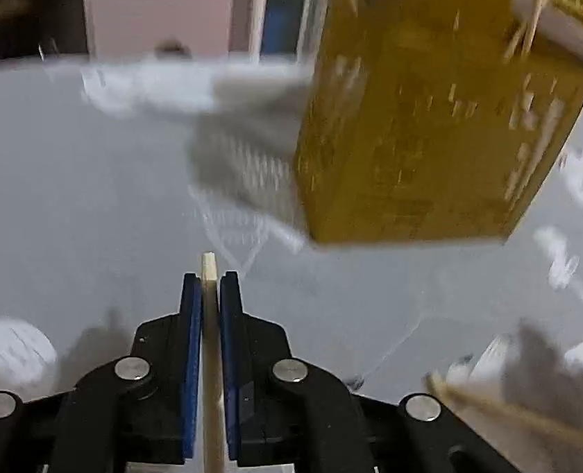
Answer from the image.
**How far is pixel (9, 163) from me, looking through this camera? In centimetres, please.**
Measured from the camera, pixel (9, 163) is 23.1 cm away.

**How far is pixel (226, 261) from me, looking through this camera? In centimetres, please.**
Measured from the camera, pixel (226, 261) is 22.4 cm away.

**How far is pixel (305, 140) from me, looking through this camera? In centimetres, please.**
Measured from the camera, pixel (305, 140) is 26.4 cm away.

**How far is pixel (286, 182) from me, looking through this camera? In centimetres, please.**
Measured from the camera, pixel (286, 182) is 27.3 cm away.

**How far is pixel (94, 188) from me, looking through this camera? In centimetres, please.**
Measured from the camera, pixel (94, 188) is 23.4 cm away.

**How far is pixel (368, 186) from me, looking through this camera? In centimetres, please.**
Measured from the camera, pixel (368, 186) is 21.8 cm away.

